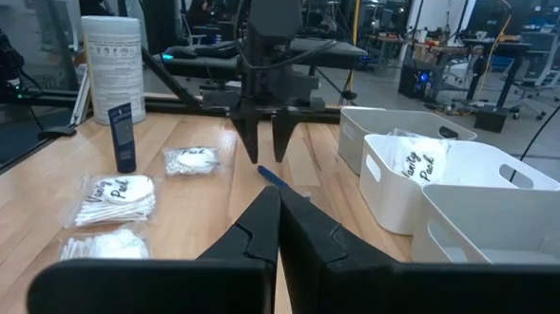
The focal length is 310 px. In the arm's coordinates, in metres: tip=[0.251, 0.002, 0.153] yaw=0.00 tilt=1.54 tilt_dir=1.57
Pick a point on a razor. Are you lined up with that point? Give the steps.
Razor: pixel (275, 177)
Going straight down, the gripper lands: below the picture
Error right in the picture: about 0.034 m
Error up in the picture: about 0.316 m
Picture right, in the arm's axes = (cos(yaw), sin(yaw)) = (cos(0.00), sin(0.00)) = (1.000, 0.000)
Picture up, in the arm's axes = (-sin(yaw), cos(yaw)) = (0.000, 1.000)
Move = error right * picture right + error up * picture up = 0.034 * (1.000, 0.000) + 0.316 * (0.000, 1.000) = (0.034, 0.316) m
Target = tip + move = (0.251, 0.002) + (0.034, 0.316) = (0.285, 0.318) m
Distance to move = sqrt(0.034^2 + 0.316^2) = 0.318 m
Lined up (within 0.02 m)? 0.318 >= 0.02, so no
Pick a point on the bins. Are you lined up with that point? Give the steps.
Bins: pixel (391, 197)
Going straight down, the gripper lands: below the picture
Error right in the picture: about 0.160 m
Error up in the picture: about 0.214 m
Picture right, in the arm's axes = (cos(yaw), sin(yaw)) = (cos(0.00), sin(0.00)) = (1.000, 0.000)
Picture up, in the arm's axes = (-sin(yaw), cos(yaw)) = (0.000, 1.000)
Move = error right * picture right + error up * picture up = 0.160 * (1.000, 0.000) + 0.214 * (0.000, 1.000) = (0.160, 0.214) m
Target = tip + move = (0.251, 0.002) + (0.160, 0.214) = (0.411, 0.216) m
Distance to move = sqrt(0.160^2 + 0.214^2) = 0.267 m
Lined up (within 0.02 m)? 0.267 >= 0.02, so no
